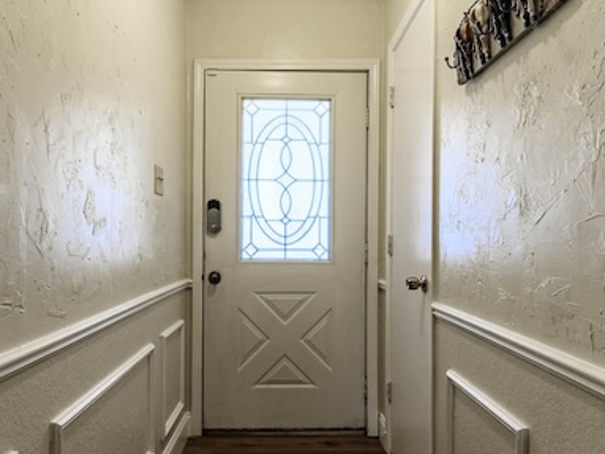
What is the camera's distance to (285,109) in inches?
113

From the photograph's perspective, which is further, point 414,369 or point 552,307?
point 414,369

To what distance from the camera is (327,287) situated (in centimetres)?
283

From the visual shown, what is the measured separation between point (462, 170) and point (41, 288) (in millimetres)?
1217

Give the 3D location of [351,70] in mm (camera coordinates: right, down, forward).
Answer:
(262, -845, 2864)

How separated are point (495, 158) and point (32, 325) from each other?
118cm

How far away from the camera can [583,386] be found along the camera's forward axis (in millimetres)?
934

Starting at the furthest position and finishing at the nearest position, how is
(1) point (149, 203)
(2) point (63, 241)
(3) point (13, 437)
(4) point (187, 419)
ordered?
(4) point (187, 419) → (1) point (149, 203) → (2) point (63, 241) → (3) point (13, 437)

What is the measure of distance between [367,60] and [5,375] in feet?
7.96

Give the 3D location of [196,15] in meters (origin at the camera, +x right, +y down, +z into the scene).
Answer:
(-0.58, -1.15, 2.85)

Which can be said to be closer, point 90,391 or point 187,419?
point 90,391

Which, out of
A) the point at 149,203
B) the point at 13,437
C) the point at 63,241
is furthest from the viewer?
the point at 149,203

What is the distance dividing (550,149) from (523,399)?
56 cm

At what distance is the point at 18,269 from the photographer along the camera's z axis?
1000 mm

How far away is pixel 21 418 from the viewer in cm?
100

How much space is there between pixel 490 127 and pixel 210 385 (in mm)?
2054

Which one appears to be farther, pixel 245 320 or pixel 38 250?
pixel 245 320

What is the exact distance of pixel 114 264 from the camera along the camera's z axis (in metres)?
1.56

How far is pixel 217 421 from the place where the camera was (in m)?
2.79

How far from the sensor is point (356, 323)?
2.84 metres

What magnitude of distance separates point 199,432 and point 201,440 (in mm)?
60

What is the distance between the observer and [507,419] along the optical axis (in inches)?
48.2

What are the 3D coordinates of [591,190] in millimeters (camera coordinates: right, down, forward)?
(511, -63, 941)
